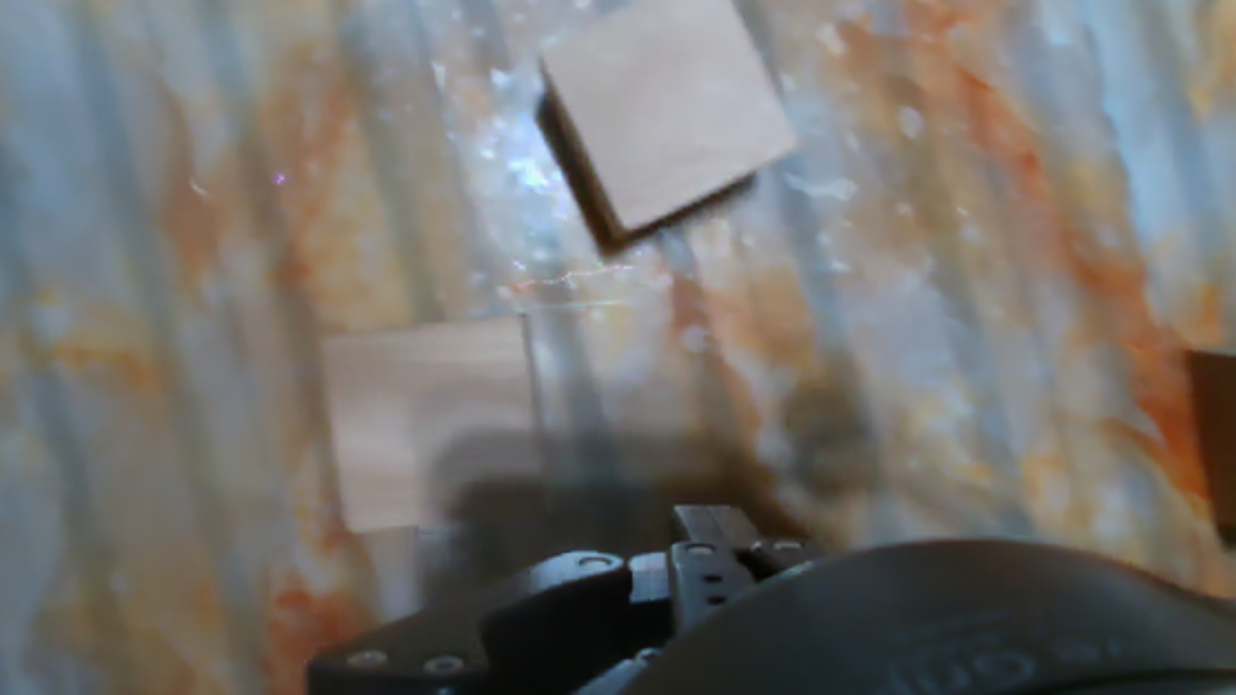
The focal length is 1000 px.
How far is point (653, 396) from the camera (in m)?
0.352
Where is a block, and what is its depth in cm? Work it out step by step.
Position in the image: (666, 105)
Edges: (575, 147), (758, 55)
Size in the image = √((758 − 575)² + (147 − 55)²) = 205 px
Actual size ≈ 5.9 cm
Depth = focal length × actual size / size in the image = 1000 × 5.9 / 205 = 28.8 cm
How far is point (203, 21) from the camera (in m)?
0.352
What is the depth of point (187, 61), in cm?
35.2
